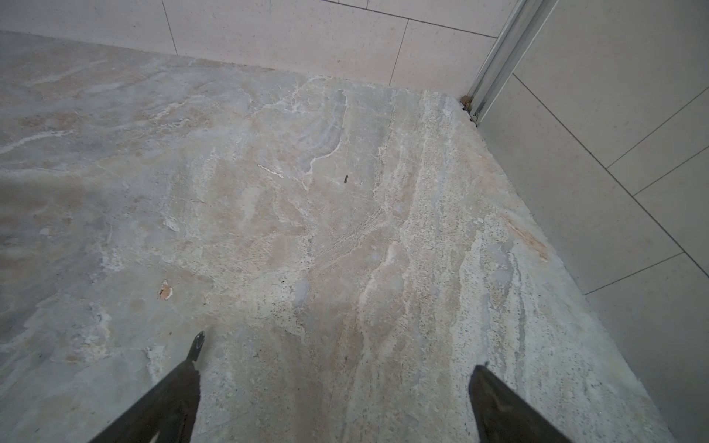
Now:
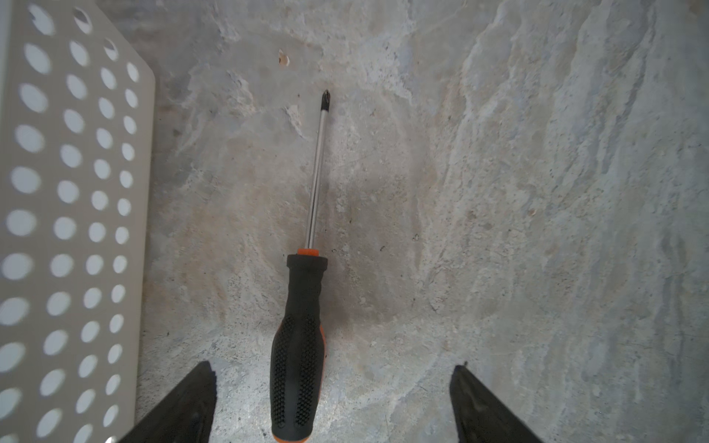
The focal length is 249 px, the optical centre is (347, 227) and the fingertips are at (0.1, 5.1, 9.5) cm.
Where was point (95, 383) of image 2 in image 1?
out of view
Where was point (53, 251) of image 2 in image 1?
out of view
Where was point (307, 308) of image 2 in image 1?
out of view
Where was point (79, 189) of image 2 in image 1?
out of view
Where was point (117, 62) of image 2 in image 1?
out of view
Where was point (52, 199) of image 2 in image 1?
out of view
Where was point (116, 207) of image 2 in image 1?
out of view
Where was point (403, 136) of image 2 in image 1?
[291, 384]
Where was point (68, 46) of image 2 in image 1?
out of view
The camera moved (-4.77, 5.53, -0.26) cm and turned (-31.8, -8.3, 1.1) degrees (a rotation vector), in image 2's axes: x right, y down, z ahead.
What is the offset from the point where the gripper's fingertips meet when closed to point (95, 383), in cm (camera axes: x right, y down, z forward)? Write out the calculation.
Match in image 1: out of view, so can't triangulate
Estimated depth ≈ 12.2 cm
Right of the camera ≈ -12.4 cm
Down from the camera ≈ 7.1 cm
From the fingertips = (right, down, depth) − fingertips = (-12.4, 7.1, 12.2) − (0.1, 5.1, 9.5) = (-12.5, 2.0, 2.7) cm
Between the fingers? no
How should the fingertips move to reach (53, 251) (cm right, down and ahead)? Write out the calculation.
Match in image 1: out of view, so can't triangulate
Estimated depth ≈ 10.1 cm
Right of the camera = (x − centre x) × depth ÷ focal length = (53 − 347) × 10.1 ÷ 249 = -11.9 cm
Down from the camera = (y − centre y) × depth ÷ focal length = (251 − 227) × 10.1 ÷ 249 = 1.0 cm
From the fingertips = (right, down, depth) − fingertips = (-11.9, 1.0, 10.1) − (0.1, 5.1, 9.5) = (-12.0, -4.1, 0.6) cm
Between the fingers? no
